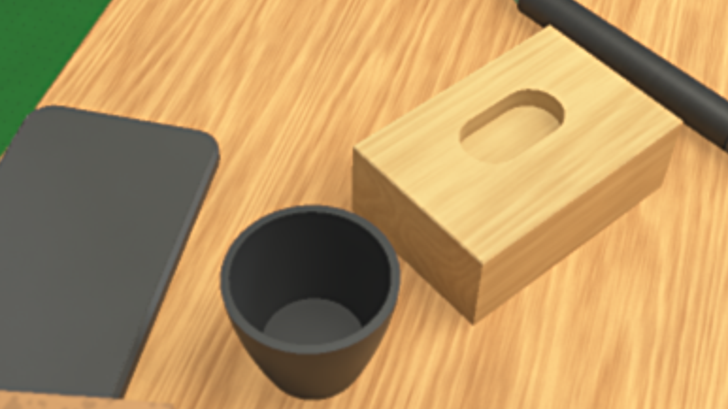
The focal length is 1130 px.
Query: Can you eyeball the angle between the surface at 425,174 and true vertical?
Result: roughly 90°
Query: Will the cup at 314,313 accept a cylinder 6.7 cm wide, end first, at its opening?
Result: no
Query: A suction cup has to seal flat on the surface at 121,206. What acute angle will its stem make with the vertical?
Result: roughly 0°
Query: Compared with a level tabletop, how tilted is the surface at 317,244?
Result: roughly 79°
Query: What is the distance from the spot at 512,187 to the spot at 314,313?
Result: roughly 7.2 cm
